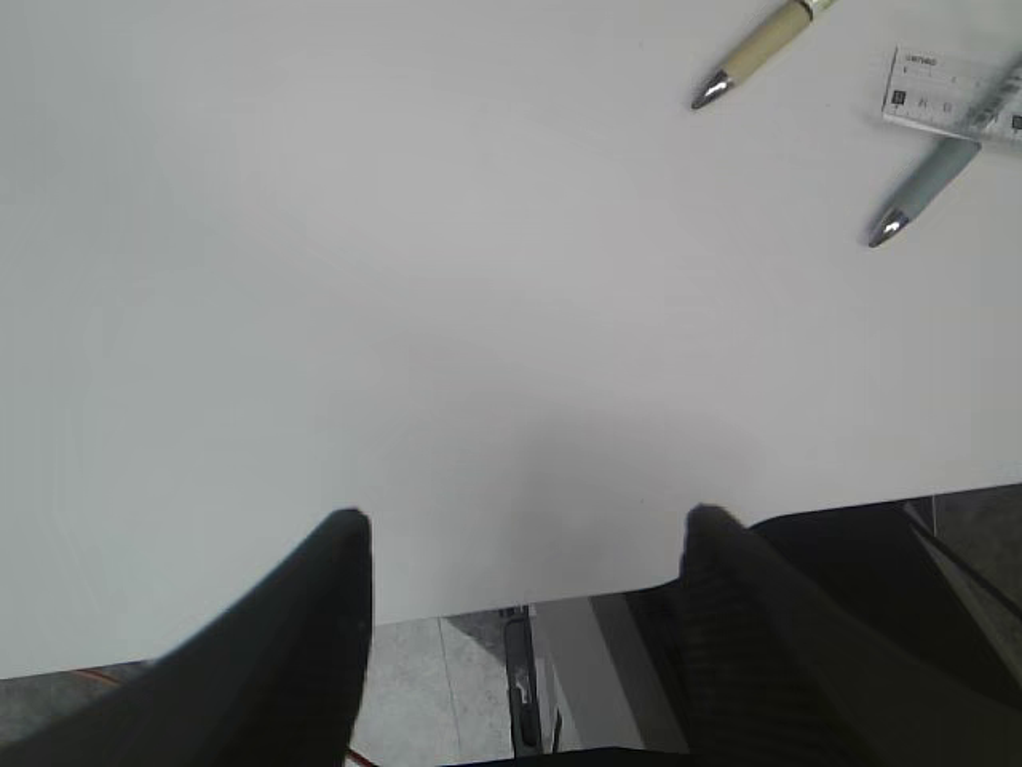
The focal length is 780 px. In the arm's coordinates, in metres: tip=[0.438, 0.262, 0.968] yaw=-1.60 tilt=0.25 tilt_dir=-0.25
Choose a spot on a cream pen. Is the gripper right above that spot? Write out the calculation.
Cream pen: at (765, 53)
Going straight down, the gripper lands at: (492, 373)
Gap right in the image ≈ 0.105 m
Gap up in the image ≈ 0.126 m
Image right, in the arm's axes = (cos(yaw), sin(yaw)) = (cos(-1.60), sin(-1.60)) = (-0.029, -1.000)
Image up, in the arm's axes = (-sin(yaw), cos(yaw)) = (1.000, -0.029)
Move = gap right · image right + gap up · image up = 0.105 · (-0.029, -1.000) + 0.126 · (1.000, -0.029) = (0.123, -0.109) m
Goal = tip + move = (0.438, 0.262) + (0.123, -0.109) = (0.561, 0.153) m
Length of the move = √(0.123² + (-0.109)²) = 0.164 m
Lined up (within 0.02 m)? 0.164 ≥ 0.02, so no
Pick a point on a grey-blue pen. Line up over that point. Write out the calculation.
Grey-blue pen: at (925, 192)
Going straight down, the gripper lands at: (492, 373)
Gap right in the image ≈ 0.173 m
Gap up in the image ≈ 0.074 m
Image right, in the arm's axes = (cos(yaw), sin(yaw)) = (cos(-1.60), sin(-1.60)) = (-0.029, -1.000)
Image up, in the arm's axes = (-sin(yaw), cos(yaw)) = (1.000, -0.029)
Move = gap right · image right + gap up · image up = 0.173 · (-0.029, -1.000) + 0.074 · (1.000, -0.029) = (0.069, -0.175) m
Goal = tip + move = (0.438, 0.262) + (0.069, -0.175) = (0.507, 0.087) m
Length of the move = √(0.069² + (-0.175)²) = 0.188 m
Lined up to begin with (within 0.02 m)? 0.188 ≥ 0.02, so no
